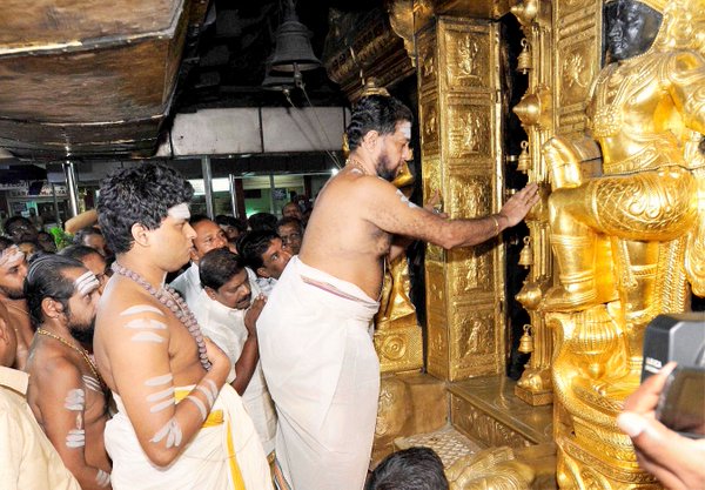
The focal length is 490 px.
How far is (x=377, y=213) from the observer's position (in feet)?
7.97

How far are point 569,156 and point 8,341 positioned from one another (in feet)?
7.68

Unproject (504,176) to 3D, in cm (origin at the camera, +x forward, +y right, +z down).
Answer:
(366, 113, -51)

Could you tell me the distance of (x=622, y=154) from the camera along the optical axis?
200cm

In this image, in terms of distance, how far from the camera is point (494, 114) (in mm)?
3635

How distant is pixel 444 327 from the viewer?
381 cm

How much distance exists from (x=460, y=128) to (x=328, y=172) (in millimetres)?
8945

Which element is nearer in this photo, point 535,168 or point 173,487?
point 173,487

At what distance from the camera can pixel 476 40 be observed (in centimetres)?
356

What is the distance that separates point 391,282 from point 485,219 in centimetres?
166

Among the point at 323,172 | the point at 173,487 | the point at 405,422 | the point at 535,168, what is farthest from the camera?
the point at 323,172

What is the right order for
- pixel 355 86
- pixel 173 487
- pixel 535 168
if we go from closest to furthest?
pixel 173 487 < pixel 535 168 < pixel 355 86

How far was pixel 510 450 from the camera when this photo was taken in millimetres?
2455

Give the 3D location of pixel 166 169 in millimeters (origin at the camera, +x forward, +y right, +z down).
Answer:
(1850, -697, -282)

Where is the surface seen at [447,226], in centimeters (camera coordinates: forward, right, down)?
(247, 47, -9)

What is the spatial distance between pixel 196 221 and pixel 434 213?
2119 millimetres

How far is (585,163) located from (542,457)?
58.8 inches

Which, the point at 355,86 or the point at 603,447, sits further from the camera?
the point at 355,86

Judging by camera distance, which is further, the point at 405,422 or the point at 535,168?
the point at 405,422

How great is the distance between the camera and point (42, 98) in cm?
252

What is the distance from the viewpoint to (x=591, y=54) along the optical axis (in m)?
2.29

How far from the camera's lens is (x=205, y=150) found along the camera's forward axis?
25.0 ft

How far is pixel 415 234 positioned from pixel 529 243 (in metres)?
1.09
